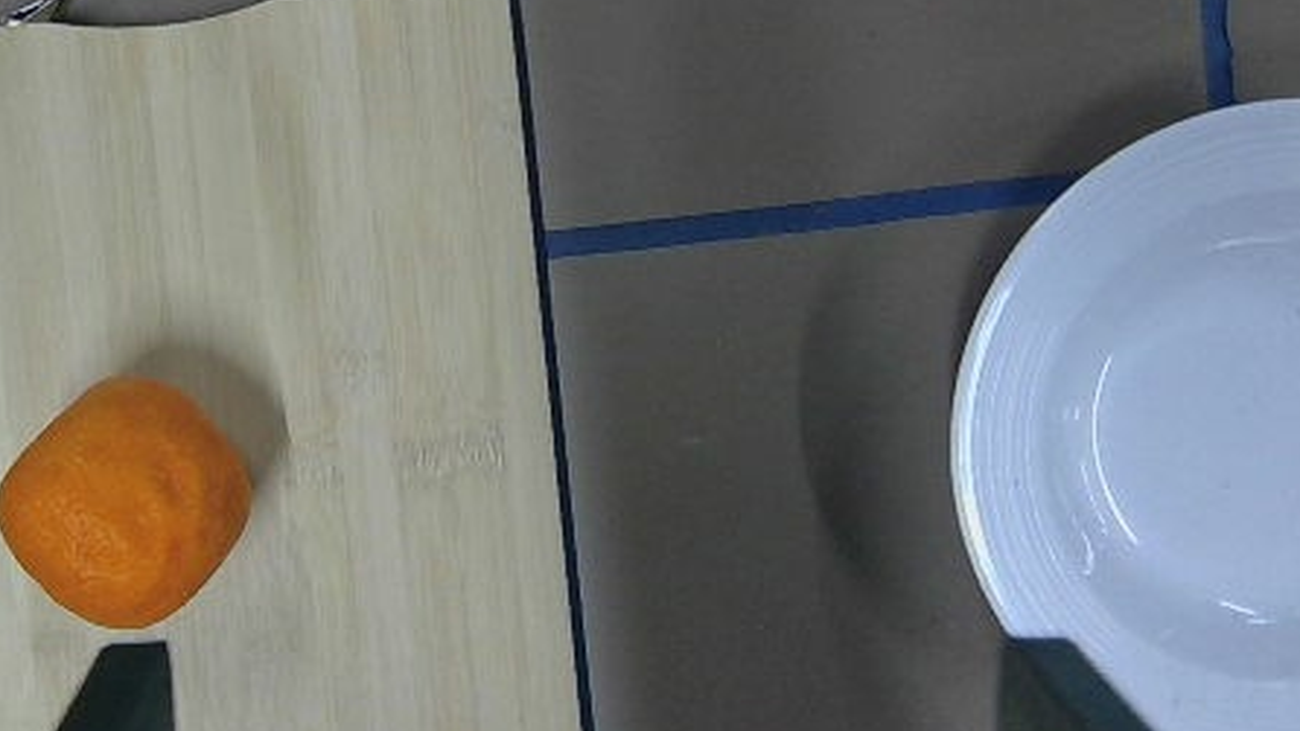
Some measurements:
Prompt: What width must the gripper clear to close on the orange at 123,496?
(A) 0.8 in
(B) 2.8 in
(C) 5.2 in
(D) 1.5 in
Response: B

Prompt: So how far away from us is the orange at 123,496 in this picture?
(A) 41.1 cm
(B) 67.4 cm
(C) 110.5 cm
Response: A

